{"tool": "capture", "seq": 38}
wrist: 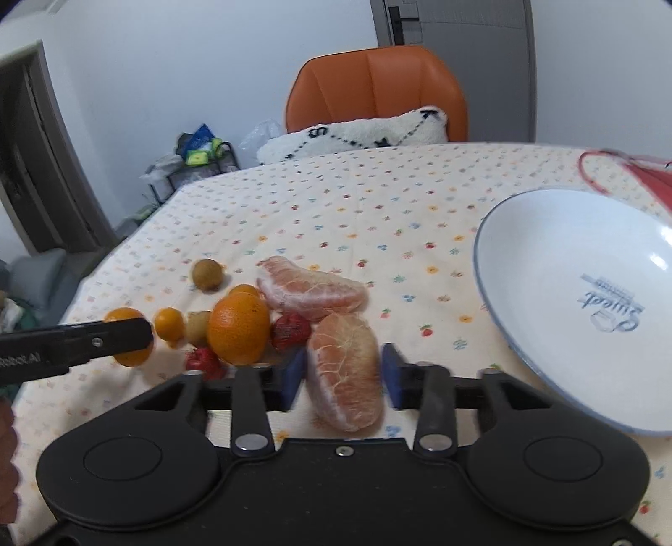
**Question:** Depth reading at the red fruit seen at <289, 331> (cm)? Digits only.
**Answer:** 17.8

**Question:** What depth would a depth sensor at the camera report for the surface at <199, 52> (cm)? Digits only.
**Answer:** 139.4

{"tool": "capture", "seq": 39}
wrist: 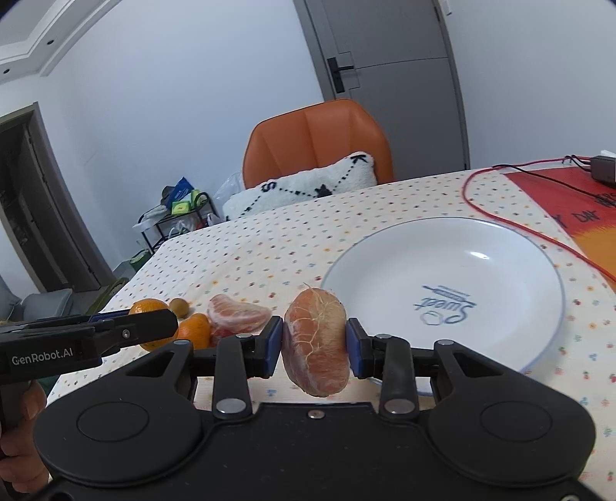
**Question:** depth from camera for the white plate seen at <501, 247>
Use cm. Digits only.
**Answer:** 24.0

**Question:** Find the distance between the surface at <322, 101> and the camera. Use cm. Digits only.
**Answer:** 163.8

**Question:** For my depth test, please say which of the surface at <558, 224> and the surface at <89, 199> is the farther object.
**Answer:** surface at <89, 199>

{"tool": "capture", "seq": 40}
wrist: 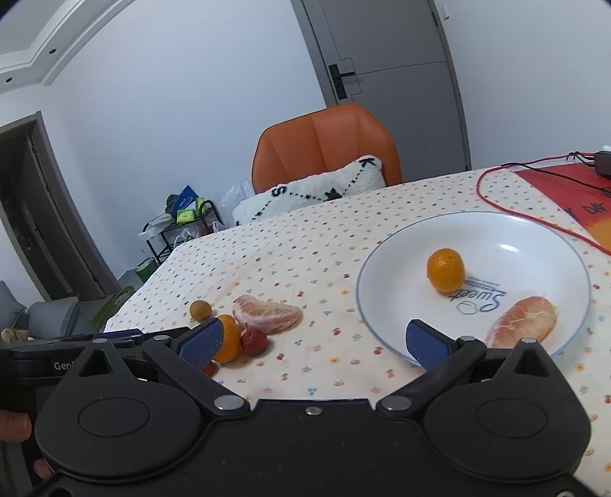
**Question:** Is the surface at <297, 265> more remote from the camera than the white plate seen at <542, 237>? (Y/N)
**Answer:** Y.

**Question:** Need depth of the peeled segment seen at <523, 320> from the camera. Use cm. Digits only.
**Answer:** 16.2

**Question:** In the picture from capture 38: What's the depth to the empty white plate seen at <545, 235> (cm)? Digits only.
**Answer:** 20.0

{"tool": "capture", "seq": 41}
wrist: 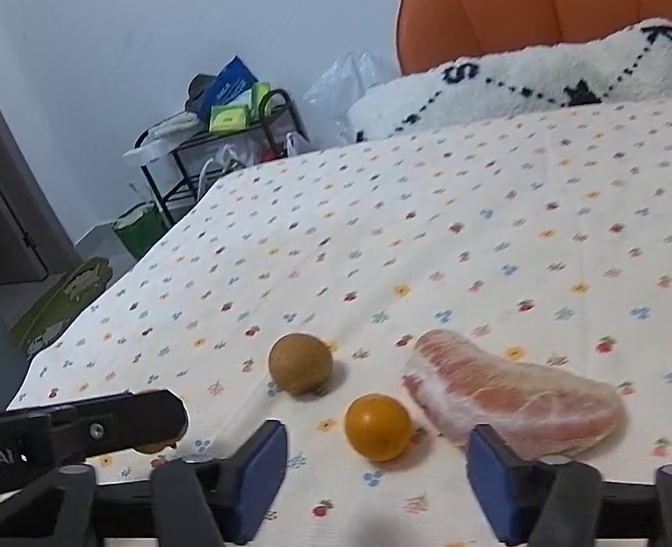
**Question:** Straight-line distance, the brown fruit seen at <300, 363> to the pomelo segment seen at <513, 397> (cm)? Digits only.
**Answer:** 9.6

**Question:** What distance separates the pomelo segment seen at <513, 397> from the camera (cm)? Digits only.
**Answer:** 17.7

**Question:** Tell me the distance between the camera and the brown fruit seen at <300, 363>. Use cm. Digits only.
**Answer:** 23.9

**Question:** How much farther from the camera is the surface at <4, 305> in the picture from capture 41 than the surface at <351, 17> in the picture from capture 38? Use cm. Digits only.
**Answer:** 141.3

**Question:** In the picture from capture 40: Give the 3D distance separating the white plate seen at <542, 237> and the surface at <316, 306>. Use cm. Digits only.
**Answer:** 24.7

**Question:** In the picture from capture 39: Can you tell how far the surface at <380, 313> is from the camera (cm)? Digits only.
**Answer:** 25.1

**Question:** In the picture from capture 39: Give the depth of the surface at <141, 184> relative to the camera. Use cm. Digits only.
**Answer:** 203.3

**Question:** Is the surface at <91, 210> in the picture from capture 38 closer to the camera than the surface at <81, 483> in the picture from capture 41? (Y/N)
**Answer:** N.

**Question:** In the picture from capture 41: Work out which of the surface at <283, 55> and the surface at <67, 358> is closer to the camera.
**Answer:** surface at <67, 358>

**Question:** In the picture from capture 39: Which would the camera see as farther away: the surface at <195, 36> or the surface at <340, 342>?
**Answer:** surface at <195, 36>

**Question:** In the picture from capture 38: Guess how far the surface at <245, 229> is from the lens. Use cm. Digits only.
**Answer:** 31.0

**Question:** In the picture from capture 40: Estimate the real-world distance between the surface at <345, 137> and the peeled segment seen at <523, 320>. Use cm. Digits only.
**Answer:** 85.0

